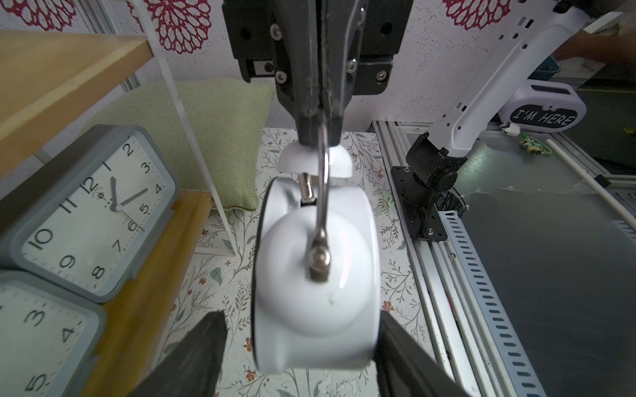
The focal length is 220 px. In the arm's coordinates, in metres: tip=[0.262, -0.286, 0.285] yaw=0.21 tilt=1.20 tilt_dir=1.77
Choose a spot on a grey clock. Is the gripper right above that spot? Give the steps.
Grey clock: at (84, 218)
Where the gripper would land: (301, 380)
Gap right in the image ≈ -0.177 m
Gap up in the image ≈ 0.083 m
Image right, in the arm's axes = (cos(yaw), sin(yaw)) = (cos(0.21), sin(0.21)) = (0.978, 0.208)
Image up, in the arm's axes = (-sin(yaw), cos(yaw)) = (-0.208, 0.978)
Move = gap right × image right + gap up × image up = -0.177 × (0.978, 0.208) + 0.083 × (-0.208, 0.978) = (-0.190, 0.044) m
Target = tip + move = (0.262, -0.286) + (-0.190, 0.044) = (0.072, -0.242) m
Length of the move = √((-0.190)² + 0.044²) = 0.195 m
Lined up (within 0.02 m)? 0.195 ≥ 0.02, so no
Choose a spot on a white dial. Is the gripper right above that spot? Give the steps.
White dial: at (84, 244)
Where the gripper would land: (301, 380)
Gap right in the image ≈ -0.176 m
Gap up in the image ≈ 0.067 m
Image right, in the arm's axes = (cos(yaw), sin(yaw)) = (cos(0.21), sin(0.21)) = (0.978, 0.208)
Image up, in the arm's axes = (-sin(yaw), cos(yaw)) = (-0.208, 0.978)
Move = gap right × image right + gap up × image up = -0.176 × (0.978, 0.208) + 0.067 × (-0.208, 0.978) = (-0.186, 0.029) m
Target = tip + move = (0.262, -0.286) + (-0.186, 0.029) = (0.076, -0.257) m
Length of the move = √((-0.186)² + 0.029²) = 0.188 m
Lined up (within 0.02 m)? 0.188 ≥ 0.02, so no
